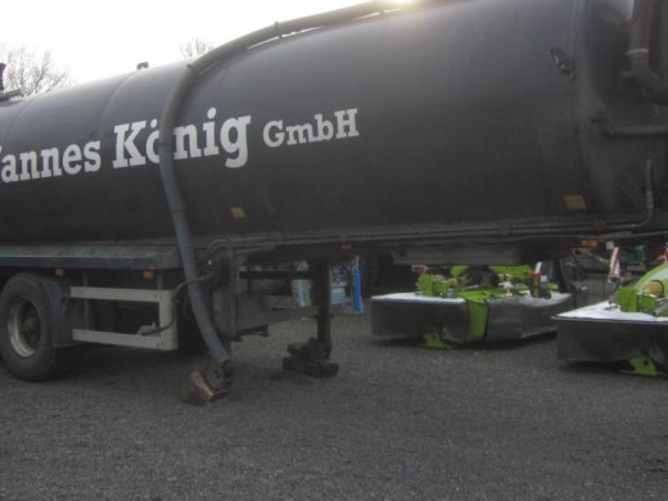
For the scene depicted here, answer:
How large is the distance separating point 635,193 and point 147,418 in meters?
4.08

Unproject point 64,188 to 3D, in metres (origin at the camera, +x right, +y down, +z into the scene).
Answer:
(-2.62, -0.61, 7.58)

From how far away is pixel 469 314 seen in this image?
9283 millimetres

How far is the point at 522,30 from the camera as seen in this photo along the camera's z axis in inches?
187

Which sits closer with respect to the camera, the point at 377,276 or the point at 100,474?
the point at 100,474

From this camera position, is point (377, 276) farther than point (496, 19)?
Yes

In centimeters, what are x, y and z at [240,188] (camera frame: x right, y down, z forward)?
(-76, -51, 630)

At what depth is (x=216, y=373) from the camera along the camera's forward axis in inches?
266

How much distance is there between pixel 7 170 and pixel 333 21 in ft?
13.4

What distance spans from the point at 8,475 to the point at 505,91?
3866 millimetres

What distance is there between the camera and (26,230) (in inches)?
320

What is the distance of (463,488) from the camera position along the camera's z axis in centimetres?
455

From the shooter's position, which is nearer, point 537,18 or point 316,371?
point 537,18

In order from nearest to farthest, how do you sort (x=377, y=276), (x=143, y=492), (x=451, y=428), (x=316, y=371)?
(x=143, y=492), (x=451, y=428), (x=316, y=371), (x=377, y=276)

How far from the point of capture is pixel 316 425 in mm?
5980

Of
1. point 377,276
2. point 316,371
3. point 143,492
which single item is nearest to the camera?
point 143,492

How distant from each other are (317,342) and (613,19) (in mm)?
4264

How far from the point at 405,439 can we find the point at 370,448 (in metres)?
0.33

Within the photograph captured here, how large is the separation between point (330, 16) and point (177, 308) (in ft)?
9.67

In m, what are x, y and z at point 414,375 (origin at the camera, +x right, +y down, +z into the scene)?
(0.81, 1.25, 7.83)

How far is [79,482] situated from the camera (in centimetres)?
474

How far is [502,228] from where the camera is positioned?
5028mm

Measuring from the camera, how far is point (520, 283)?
1035 centimetres
